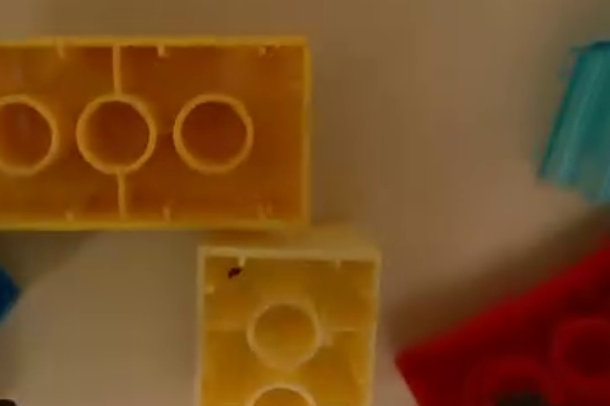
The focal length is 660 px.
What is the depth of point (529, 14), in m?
0.13
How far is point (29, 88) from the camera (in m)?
0.11
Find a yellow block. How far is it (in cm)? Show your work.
Pixel: (61, 133)
Edges: (112, 39), (112, 228)
Span in the image = 228 - 39 = 189 px
Physical span ≈ 3.2 cm
Distance = focal length × physical span / span in the image = 660 × 3.2 / 189 = 11.2 cm
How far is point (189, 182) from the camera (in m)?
0.12
